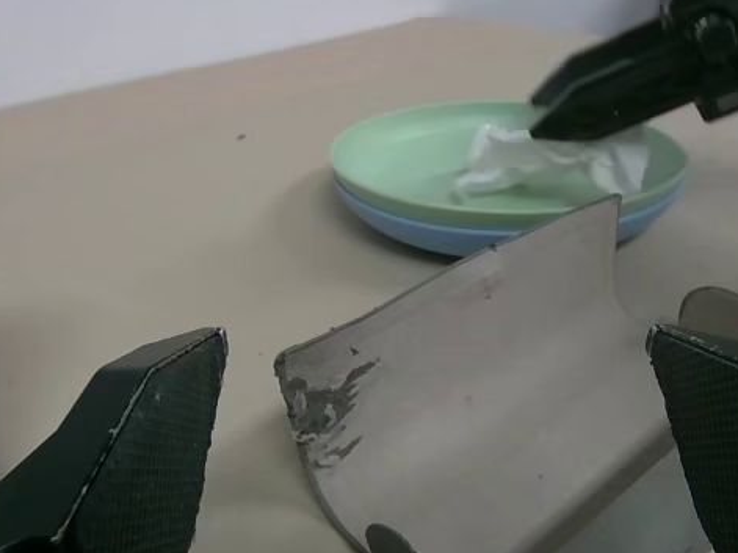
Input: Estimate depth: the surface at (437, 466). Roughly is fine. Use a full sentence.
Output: The scene depth at the surface at (437, 466) is 194 mm.
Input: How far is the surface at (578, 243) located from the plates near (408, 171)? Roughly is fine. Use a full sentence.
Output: distance from the surface at (578, 243) to the plates near (408, 171) is roughly 164 mm
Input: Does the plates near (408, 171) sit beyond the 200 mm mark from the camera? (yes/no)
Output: yes
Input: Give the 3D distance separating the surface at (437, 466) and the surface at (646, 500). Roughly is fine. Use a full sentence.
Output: The surface at (646, 500) lies at a distance from the surface at (437, 466) of about 69 mm.
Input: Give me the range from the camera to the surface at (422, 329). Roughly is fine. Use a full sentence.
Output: The distance between the lens and the surface at (422, 329) is 194 mm.
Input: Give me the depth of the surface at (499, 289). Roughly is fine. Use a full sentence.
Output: Along the camera's viewing axis, the surface at (499, 289) is 213 mm out.
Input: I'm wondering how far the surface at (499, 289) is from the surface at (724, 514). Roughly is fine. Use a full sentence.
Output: The segment joining the surface at (724, 514) and the surface at (499, 289) has a length of 137 mm.
